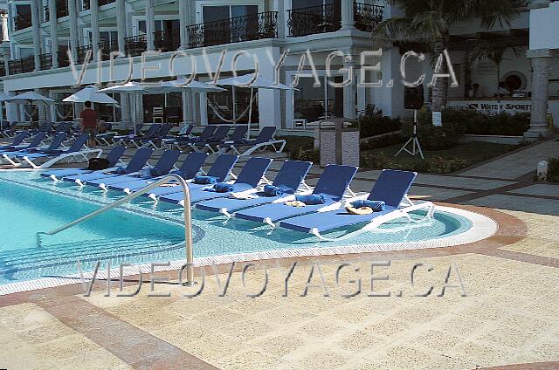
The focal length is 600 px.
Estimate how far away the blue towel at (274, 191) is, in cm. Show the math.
Opposite edges: (263, 190), (283, 190)
Real span ≈ 33.6 cm
Span in pixels = 283 - 263 = 20 px
Distance = focal length · real span / span in pixels = 600 · 33.6 / 20 = 1008.0 cm
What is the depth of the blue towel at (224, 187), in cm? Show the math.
Opposite edges: (212, 187), (233, 187)
Real span ≈ 37.7 cm
Span in pixels = 233 - 212 = 21 px
Distance = focal length · real span / span in pixels = 600 · 37.7 / 21 = 1077.1 cm
